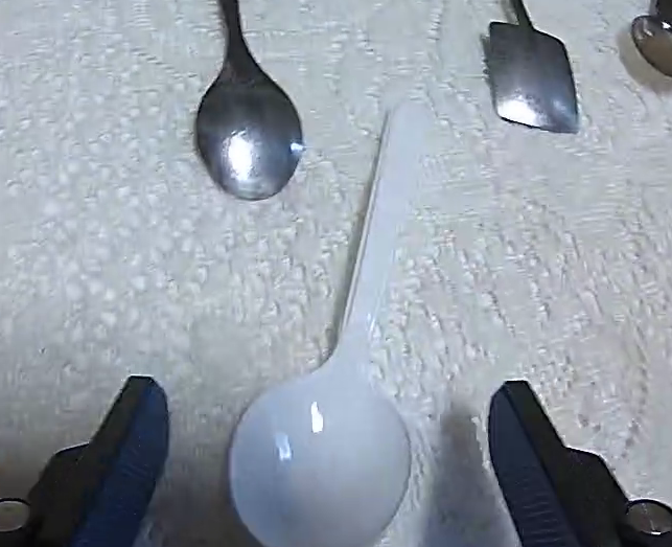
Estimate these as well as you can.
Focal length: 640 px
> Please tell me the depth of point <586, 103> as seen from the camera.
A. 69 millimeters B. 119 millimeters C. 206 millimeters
C
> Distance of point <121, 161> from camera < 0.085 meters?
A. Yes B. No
B
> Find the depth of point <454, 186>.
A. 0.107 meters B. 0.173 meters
B
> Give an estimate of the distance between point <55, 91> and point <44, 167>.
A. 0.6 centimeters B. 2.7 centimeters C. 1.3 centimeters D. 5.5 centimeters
B
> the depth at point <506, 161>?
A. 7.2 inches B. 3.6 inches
A
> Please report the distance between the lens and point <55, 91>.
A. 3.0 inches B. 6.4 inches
B
